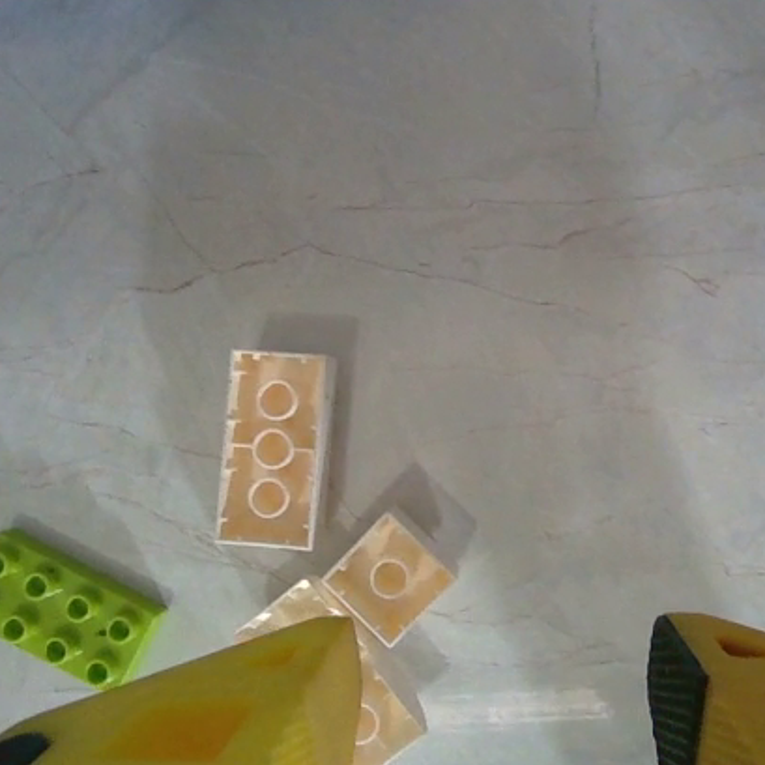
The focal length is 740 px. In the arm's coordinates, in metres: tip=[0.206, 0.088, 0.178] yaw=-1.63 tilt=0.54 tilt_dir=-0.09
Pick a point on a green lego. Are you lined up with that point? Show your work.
Green lego: at (58, 606)
Where the gripper would land: (494, 514)
Gap right in the image ≈ -0.149 m
Gap up in the image ≈ -0.030 m
Image right, in the arm's axes = (cos(yaw), sin(yaw)) = (cos(-1.63), sin(-1.63)) = (-0.059, -0.998)
Image up, in the arm's axes = (-sin(yaw), cos(yaw)) = (0.998, -0.059)
Move = gap right × image right + gap up × image up = -0.149 × (-0.059, -0.998) + (-0.030) × (0.998, -0.059) = (-0.021, 0.150) m
Target = tip + move = (0.206, 0.088) + (-0.021, 0.150) = (0.185, 0.238) m
Length of the move = √((-0.021)² + 0.150²) = 0.151 m
Lined up (within 0.02 m)? 0.151 ≥ 0.02, so no
